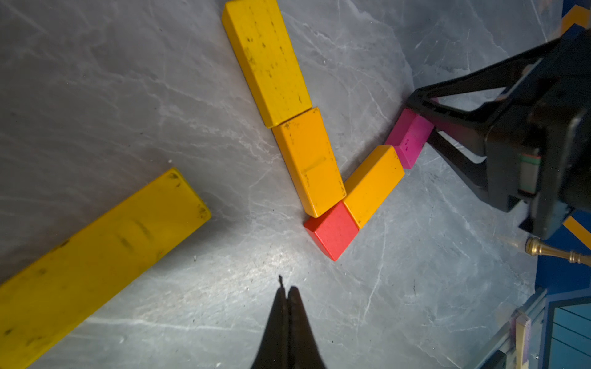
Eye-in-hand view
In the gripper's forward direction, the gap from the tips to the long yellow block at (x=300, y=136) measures 6cm.
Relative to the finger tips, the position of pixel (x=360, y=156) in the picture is higher.
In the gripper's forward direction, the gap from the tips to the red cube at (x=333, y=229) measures 5cm.
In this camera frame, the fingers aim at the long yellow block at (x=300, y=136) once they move up.
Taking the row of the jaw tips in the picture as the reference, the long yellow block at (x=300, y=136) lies above it.
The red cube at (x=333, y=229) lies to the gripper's right.
